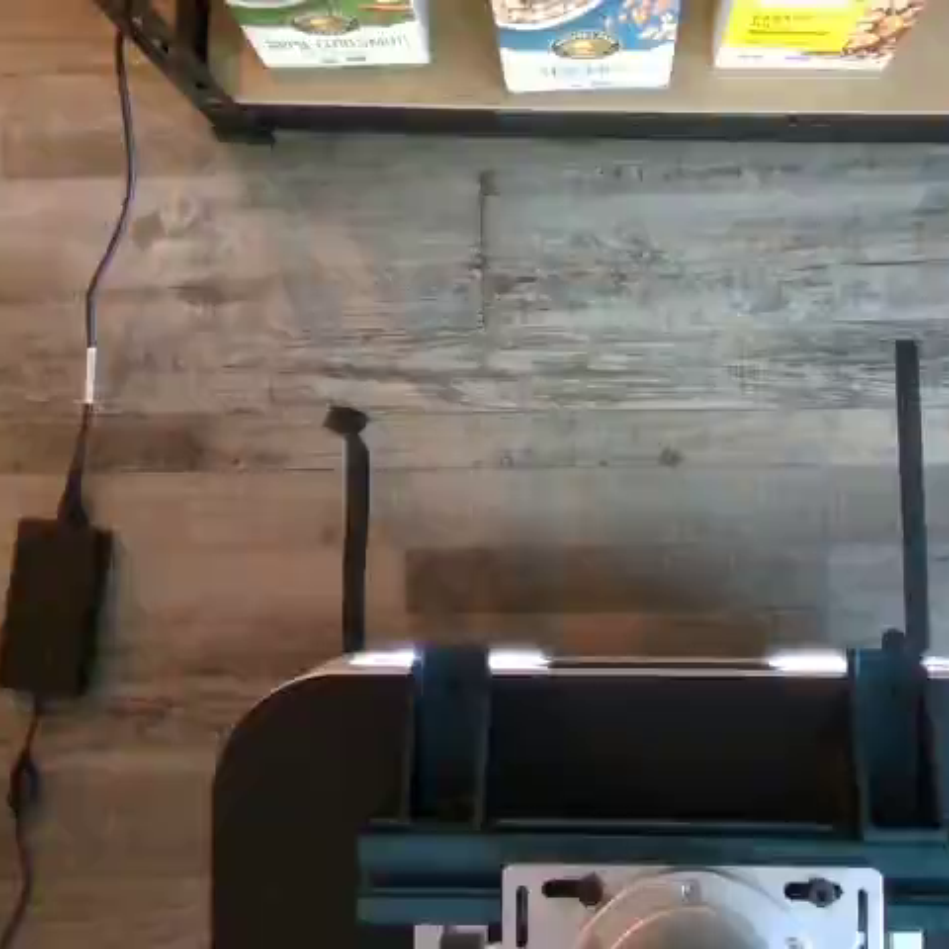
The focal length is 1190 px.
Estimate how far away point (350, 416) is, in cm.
99.4
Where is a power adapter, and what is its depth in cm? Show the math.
Location: (46, 653)
Opposite edges: (39, 701), (67, 521)
Size in pixels = √((67 − 39)² + (701 − 521)²) = 182 px
Real size ≈ 14.8 cm
Distance = focal length × real size / size in pixels = 1190 × 14.8 / 182 = 96.8 cm
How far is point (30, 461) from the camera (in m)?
1.000
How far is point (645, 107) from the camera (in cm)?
91.8
